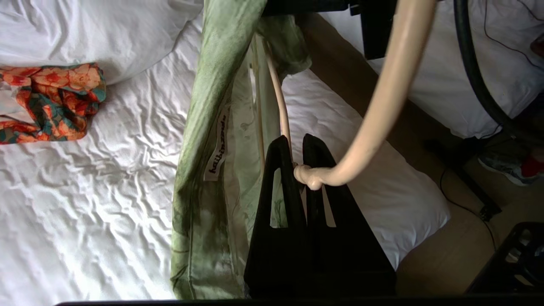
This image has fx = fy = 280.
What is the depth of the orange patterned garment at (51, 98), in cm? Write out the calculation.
Actual size ≈ 22.6 cm
Endpoints: (50, 66), (53, 140)
Size in the image = √((53 − 50)² + (140 − 66)²) = 74 px
Depth = focal length × actual size / size in the image = 280 × 22.6 / 74 = 85.5 cm
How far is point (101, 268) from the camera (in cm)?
72.2
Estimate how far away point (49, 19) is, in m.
0.777
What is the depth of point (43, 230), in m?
0.754
